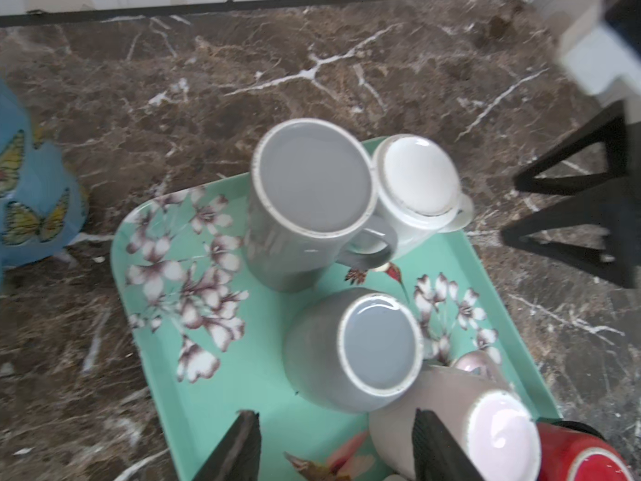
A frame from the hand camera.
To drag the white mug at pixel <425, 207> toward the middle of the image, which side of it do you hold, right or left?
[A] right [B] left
B
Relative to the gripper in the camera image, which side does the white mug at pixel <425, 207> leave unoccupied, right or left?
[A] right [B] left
B
